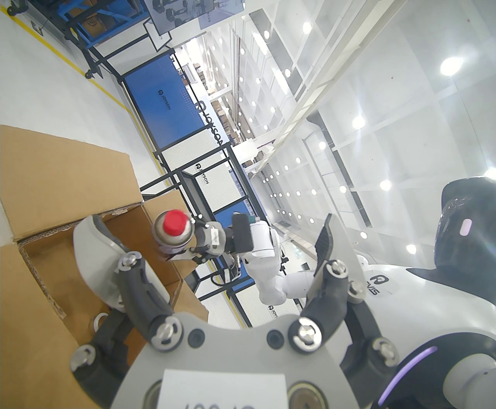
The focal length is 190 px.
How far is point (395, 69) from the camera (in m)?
4.051
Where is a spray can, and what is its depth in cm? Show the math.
Position in the image: (173, 230)
Edge pixels: (160, 247), (185, 213)
Apparent size = √((185 - 160)² + (247 - 213)²) = 42 px
Physical size ≈ 6.6 cm
Depth = focal length · physical size / apparent size = 190 · 6.6 / 42 = 29.9 cm
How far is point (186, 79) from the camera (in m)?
3.085
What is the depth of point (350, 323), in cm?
7.6
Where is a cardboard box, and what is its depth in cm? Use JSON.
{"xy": [54, 181], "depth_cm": 21.8}
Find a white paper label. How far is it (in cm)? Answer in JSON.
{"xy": [185, 389], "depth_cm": 4.7}
